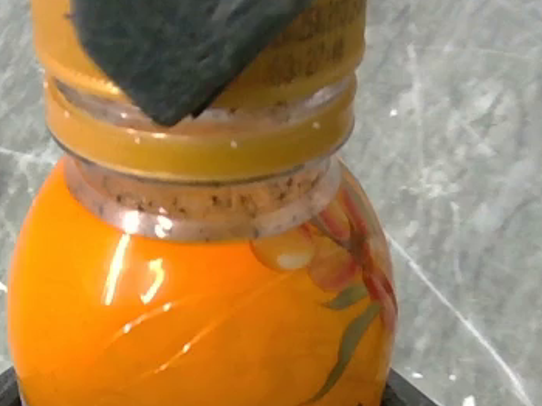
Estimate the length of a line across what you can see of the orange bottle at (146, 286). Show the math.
Actual size ≈ 5.5 cm
Opposite edges: (9, 278), (395, 303)
Apparent size = √((395 − 9)² + (303 − 278)²) = 387 px
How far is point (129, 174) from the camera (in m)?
0.08
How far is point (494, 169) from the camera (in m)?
0.37
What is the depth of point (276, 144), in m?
0.07
